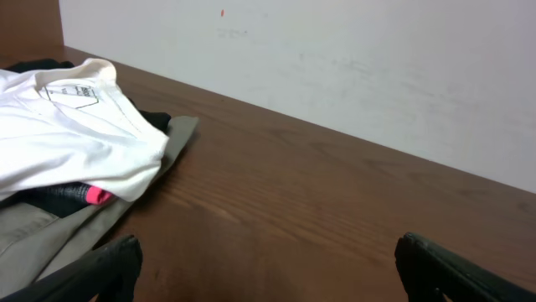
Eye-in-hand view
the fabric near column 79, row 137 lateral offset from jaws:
left 165 mm
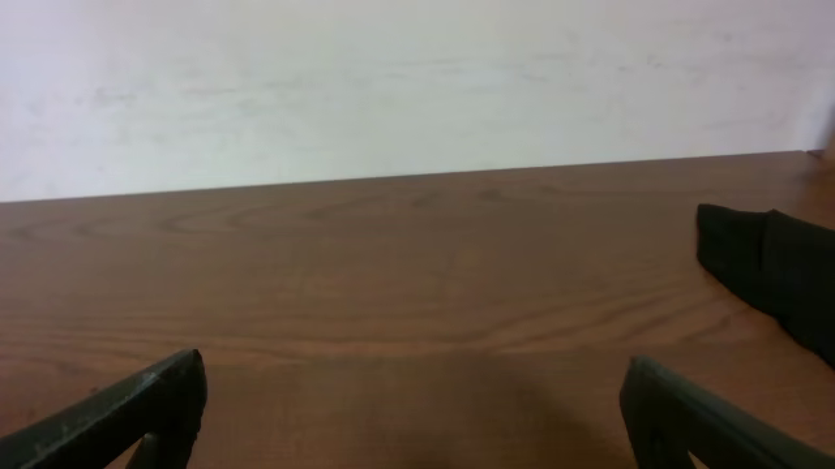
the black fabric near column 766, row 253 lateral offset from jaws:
right 328 mm
